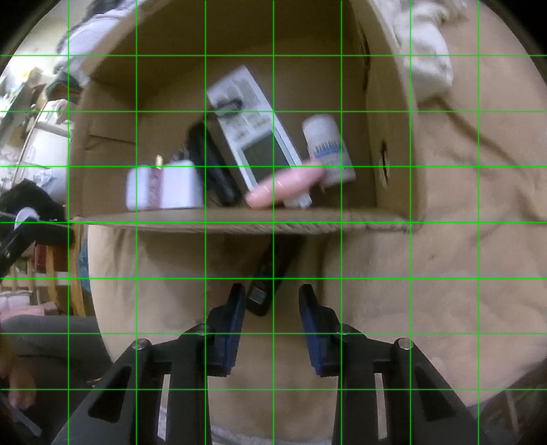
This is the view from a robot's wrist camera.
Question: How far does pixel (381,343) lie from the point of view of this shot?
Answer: 0.070 m

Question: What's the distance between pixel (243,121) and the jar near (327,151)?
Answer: 0.071 m

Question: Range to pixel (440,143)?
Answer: 0.118 m

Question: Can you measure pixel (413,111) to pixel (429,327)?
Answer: 0.141 m

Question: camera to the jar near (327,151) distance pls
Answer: 0.125 m

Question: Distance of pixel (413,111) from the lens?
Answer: 0.043 m

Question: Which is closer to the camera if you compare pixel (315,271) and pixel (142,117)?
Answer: pixel (315,271)

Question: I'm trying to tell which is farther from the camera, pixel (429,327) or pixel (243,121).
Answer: pixel (243,121)

